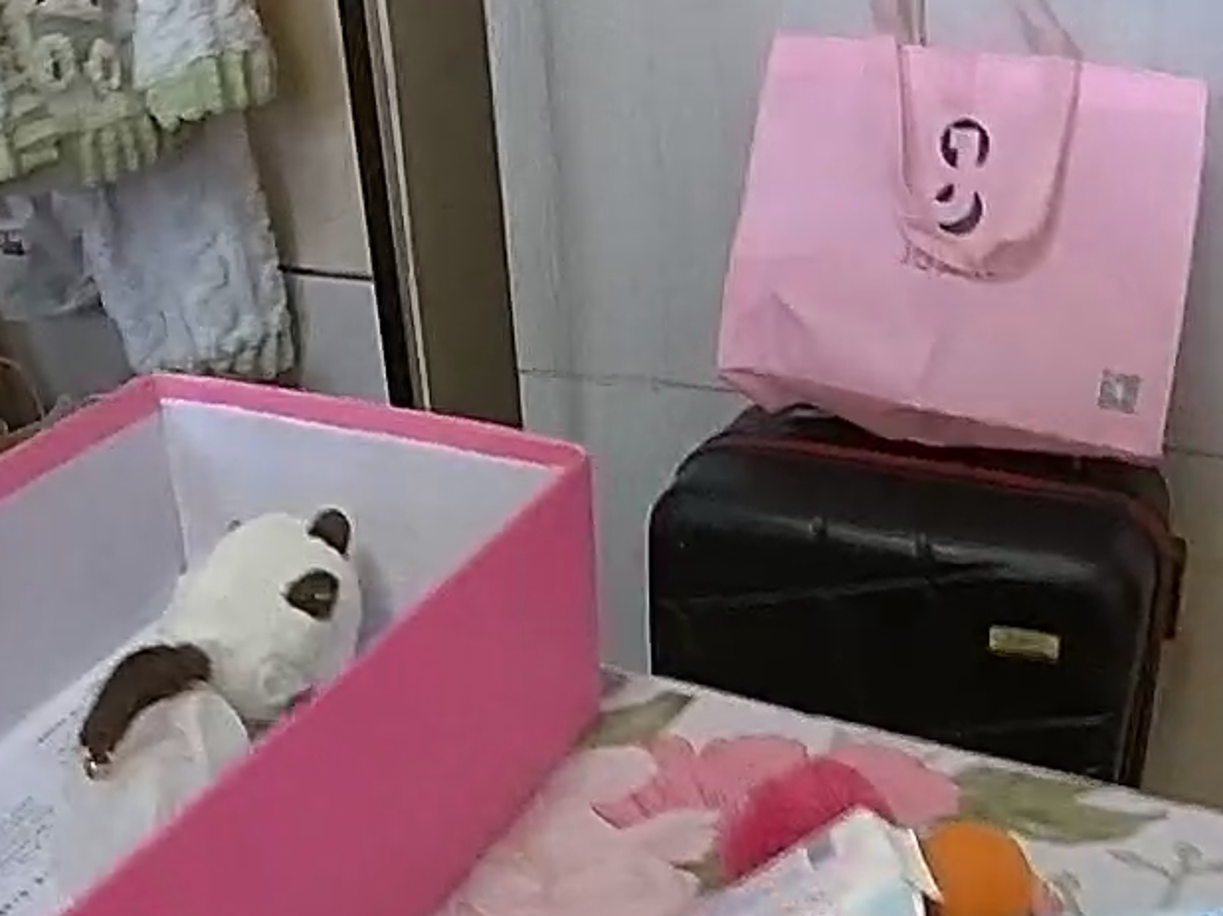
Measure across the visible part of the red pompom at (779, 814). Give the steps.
Actual size ≈ 5.1 cm
Edge pixels: (717, 845), (863, 775)
Apparent size = √((863 - 717)² + (845 - 775)²) = 162 px
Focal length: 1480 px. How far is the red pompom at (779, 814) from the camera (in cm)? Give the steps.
Depth = focal length × actual size / apparent size = 1480 × 5.1 / 162 = 46.6 cm
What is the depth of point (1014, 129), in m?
0.88
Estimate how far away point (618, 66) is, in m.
1.07
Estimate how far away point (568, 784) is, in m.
0.52
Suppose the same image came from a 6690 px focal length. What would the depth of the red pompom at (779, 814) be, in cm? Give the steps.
Depth = focal length × actual size / apparent size = 6690 × 5.1 / 162 = 210.6 cm
